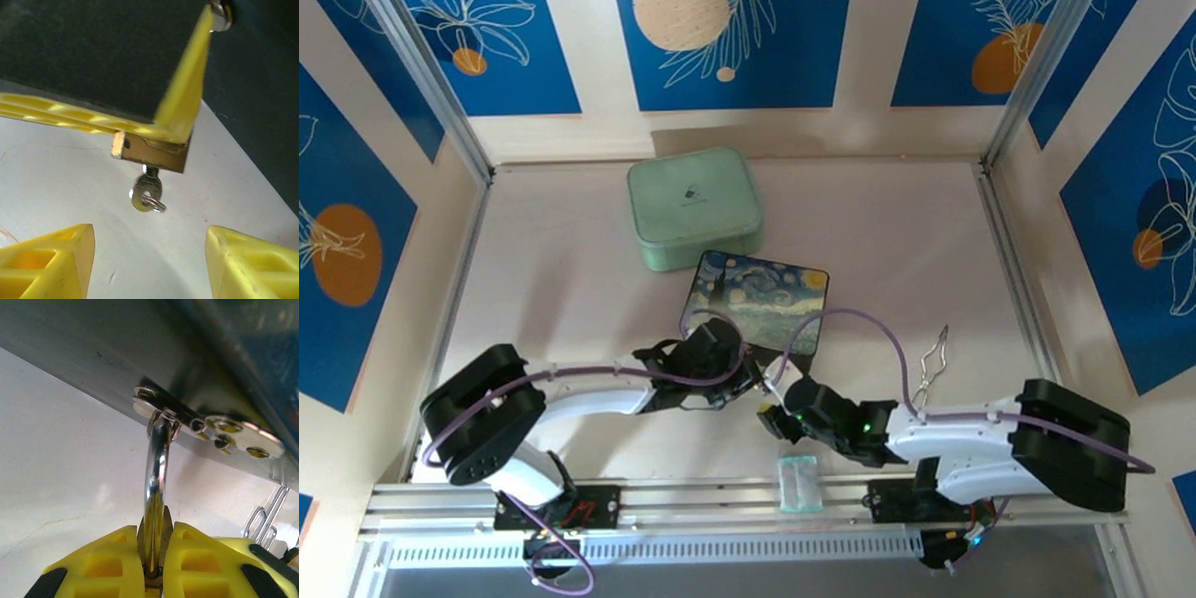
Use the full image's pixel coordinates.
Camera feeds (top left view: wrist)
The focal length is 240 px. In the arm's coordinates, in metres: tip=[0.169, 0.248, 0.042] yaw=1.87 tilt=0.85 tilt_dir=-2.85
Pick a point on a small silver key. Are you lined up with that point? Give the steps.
Small silver key: at (148, 191)
Going straight down, the gripper lands at: (149, 239)
Gap right in the picture: about -0.002 m
Gap up in the picture: about 0.015 m
Picture right, in the arm's axes = (cos(yaw), sin(yaw)) = (cos(1.87), sin(1.87)) = (-0.295, 0.956)
Picture up, in the arm's axes = (-sin(yaw), cos(yaw)) = (-0.956, -0.295)
Move = gap right * picture right + gap up * picture up = -0.002 * (-0.295, 0.956) + 0.015 * (-0.956, -0.295) = (-0.014, -0.006) m
Target = tip + move = (0.169, 0.248) + (-0.014, -0.006) = (0.155, 0.242) m
Length of the move = sqrt((-0.014)^2 + (-0.006)^2) = 0.015 m
Lined up (within 0.02 m)? 0.015 < 0.02, so yes
